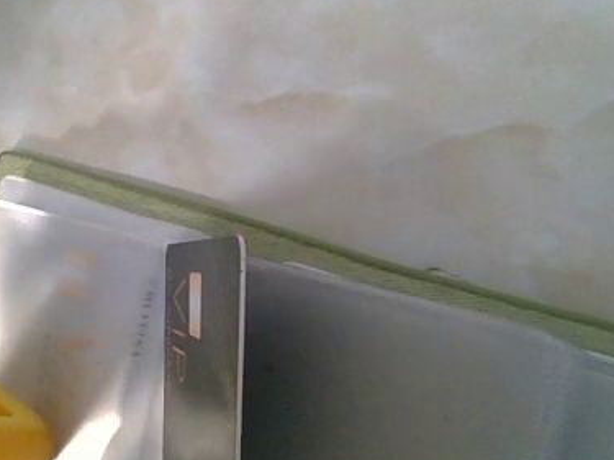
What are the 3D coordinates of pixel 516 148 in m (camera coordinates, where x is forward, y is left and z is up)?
(0.111, -0.034, 0.013)

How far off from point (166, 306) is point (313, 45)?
59 millimetres

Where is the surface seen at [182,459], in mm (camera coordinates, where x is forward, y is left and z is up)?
(117, 23, -43)

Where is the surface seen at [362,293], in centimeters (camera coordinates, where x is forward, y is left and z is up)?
(12.1, -1.0, -1.2)

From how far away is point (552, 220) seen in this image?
108 mm

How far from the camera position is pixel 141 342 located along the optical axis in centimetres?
13.5

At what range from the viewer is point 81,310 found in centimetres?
14.5

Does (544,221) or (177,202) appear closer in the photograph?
(544,221)

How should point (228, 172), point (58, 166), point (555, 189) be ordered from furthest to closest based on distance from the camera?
point (58, 166), point (228, 172), point (555, 189)

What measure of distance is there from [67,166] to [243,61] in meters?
0.05

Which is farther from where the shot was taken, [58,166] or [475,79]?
[58,166]

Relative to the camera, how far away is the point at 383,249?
0.12 meters

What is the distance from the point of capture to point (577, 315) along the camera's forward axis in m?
0.11

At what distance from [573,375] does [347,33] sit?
0.07 m

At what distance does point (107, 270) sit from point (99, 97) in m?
0.04

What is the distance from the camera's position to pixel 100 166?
0.15 m

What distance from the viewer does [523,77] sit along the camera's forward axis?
110mm

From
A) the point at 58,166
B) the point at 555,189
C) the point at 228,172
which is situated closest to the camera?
the point at 555,189

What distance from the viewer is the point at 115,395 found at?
0.14 metres

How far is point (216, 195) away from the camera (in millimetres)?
135

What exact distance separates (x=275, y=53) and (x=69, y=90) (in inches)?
2.21

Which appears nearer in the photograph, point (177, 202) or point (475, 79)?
point (475, 79)

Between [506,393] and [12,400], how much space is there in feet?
0.35
